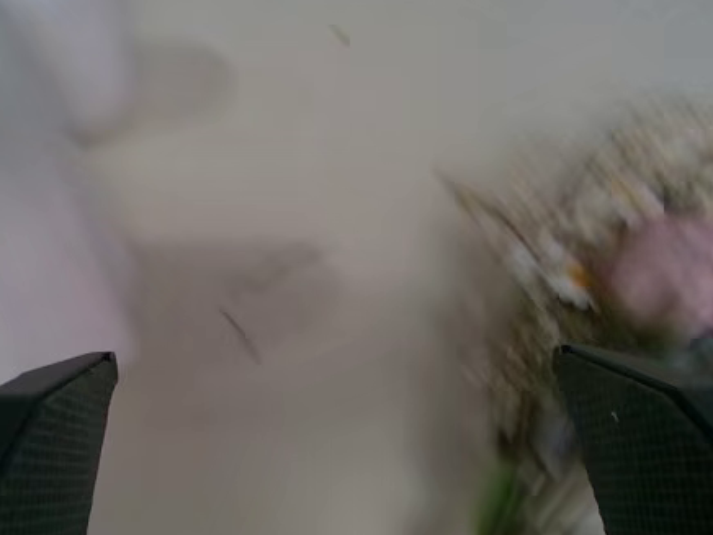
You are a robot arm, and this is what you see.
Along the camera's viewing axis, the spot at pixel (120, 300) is 0.24 metres out.
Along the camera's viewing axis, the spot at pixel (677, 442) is 0.08 metres out.
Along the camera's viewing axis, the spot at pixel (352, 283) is 0.27 metres out.
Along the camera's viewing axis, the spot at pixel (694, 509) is 0.07 metres out.
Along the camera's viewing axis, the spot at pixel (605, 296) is 0.20 metres out.
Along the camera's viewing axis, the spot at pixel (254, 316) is 0.25 metres out.
